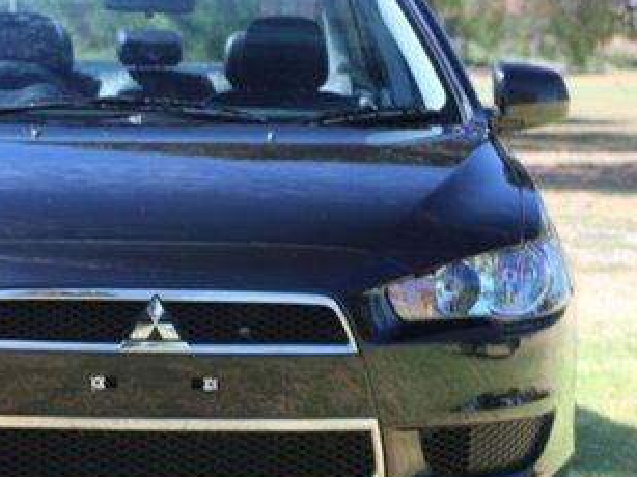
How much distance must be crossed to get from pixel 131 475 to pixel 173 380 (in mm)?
264

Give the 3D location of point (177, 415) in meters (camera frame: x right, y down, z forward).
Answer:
(-0.31, 0.39, 3.69)

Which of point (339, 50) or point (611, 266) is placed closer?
point (339, 50)

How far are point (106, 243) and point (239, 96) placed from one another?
132 centimetres

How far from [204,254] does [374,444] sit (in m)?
0.57

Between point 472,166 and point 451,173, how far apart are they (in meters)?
0.11

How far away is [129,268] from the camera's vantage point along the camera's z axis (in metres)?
3.68

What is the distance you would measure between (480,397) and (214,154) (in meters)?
0.94

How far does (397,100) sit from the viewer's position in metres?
5.08

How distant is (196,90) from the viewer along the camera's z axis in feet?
16.7

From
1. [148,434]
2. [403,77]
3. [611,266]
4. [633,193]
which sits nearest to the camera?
[148,434]

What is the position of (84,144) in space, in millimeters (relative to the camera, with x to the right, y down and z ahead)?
(-602, -243, 4294)

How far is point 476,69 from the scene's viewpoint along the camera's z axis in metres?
61.8

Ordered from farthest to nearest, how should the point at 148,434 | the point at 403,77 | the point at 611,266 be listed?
the point at 611,266 → the point at 403,77 → the point at 148,434

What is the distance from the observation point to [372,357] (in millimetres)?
3732

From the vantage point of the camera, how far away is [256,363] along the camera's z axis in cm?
367

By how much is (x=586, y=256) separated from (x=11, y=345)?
917cm

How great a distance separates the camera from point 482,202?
413cm

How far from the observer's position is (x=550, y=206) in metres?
17.4

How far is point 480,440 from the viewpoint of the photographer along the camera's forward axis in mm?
3938

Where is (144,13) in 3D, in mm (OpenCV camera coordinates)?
(-552, -713, 5302)

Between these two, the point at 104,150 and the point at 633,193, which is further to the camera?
the point at 633,193

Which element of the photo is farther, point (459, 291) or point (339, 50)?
point (339, 50)
